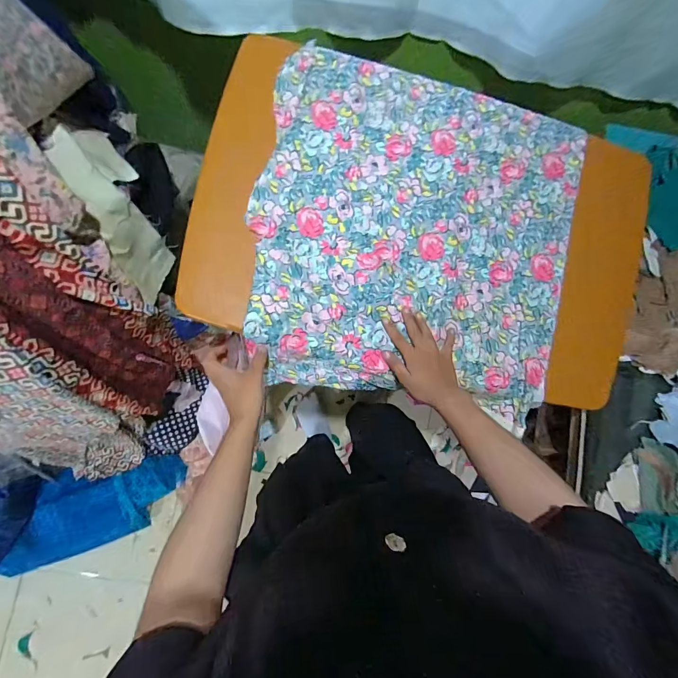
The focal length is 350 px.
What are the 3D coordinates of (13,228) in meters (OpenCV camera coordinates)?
(-0.442, -0.150, 0.480)

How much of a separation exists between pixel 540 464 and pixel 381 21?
2.624ft

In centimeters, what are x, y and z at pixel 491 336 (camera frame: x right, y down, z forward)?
(25.2, -0.4, 58.5)

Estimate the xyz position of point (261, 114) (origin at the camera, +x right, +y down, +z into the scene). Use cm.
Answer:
(-13.2, -38.1, 60.1)

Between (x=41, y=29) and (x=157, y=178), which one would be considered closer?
(x=41, y=29)

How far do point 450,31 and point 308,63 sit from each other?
32.6 centimetres

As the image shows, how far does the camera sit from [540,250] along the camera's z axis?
602 mm

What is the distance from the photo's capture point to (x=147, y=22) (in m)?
0.857

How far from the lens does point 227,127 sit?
567 mm

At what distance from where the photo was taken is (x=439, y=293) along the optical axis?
1.884 feet

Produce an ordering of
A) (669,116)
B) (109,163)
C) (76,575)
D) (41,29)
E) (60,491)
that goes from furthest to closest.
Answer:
(76,575)
(60,491)
(669,116)
(109,163)
(41,29)

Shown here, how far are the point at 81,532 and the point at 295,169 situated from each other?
1249mm

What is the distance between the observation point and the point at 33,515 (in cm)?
103.2

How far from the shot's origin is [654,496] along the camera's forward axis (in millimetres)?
656

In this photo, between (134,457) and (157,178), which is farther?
(134,457)

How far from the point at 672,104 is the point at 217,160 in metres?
0.936

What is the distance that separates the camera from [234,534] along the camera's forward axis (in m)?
0.396

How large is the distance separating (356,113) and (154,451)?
107.8cm

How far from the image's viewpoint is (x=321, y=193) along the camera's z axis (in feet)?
1.817

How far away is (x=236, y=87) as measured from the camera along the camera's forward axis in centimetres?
56.1

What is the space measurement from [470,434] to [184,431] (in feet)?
3.111

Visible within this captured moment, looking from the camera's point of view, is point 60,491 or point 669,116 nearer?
point 669,116

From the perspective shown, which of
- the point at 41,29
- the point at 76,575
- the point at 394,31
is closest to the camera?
the point at 41,29
